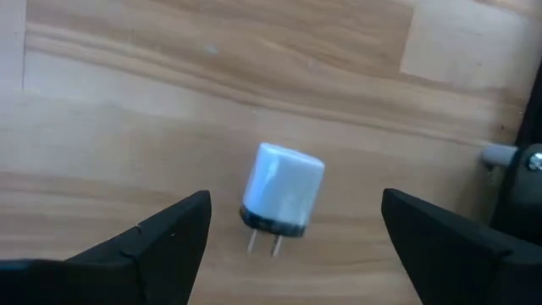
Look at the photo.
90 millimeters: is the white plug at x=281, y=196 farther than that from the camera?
Yep
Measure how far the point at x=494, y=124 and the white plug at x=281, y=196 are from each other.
Around 147 millimeters, point to point.
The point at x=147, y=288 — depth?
62 millimeters from the camera.
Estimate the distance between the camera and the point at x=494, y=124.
I'd say 168 millimeters.
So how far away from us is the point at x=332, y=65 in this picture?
Looks like 143 millimeters.
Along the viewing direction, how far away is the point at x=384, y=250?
Close to 169 millimeters.
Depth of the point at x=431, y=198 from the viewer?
About 166 millimeters from the camera.
